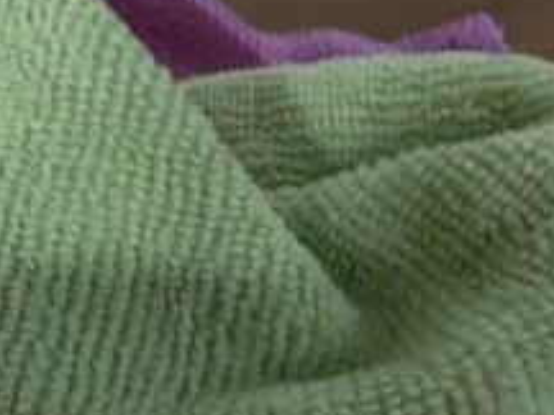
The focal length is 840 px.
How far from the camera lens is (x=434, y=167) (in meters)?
0.09

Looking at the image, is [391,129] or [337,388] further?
[391,129]

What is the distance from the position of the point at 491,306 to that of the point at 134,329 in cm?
3.5

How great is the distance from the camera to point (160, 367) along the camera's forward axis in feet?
0.27

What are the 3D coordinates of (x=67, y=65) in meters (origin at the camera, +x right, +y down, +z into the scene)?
(-0.024, -0.016, 0.095)

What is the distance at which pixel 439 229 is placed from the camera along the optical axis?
0.09 metres

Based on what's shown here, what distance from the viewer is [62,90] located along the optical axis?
9.4cm

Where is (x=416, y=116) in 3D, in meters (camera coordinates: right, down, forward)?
(0.016, -0.011, 0.101)

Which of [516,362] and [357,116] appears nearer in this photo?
[516,362]

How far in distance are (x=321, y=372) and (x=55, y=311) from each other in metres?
0.03

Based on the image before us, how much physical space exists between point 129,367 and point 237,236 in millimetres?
17

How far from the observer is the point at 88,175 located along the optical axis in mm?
89

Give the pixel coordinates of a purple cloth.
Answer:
[183, 29]

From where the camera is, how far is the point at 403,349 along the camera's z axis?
83mm

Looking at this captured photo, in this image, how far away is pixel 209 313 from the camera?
3.30 inches

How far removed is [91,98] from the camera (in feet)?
0.30
